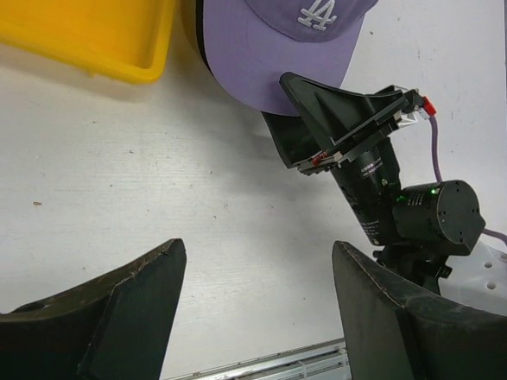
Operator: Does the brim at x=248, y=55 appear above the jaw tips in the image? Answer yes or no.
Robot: Yes.
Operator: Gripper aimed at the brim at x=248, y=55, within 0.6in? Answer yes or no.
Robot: No.
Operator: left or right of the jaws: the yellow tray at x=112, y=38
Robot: Left.
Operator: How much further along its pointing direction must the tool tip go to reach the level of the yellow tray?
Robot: 12in.
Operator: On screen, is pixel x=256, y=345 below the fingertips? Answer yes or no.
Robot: Yes.
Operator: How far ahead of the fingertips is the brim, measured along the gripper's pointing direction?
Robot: 9in.
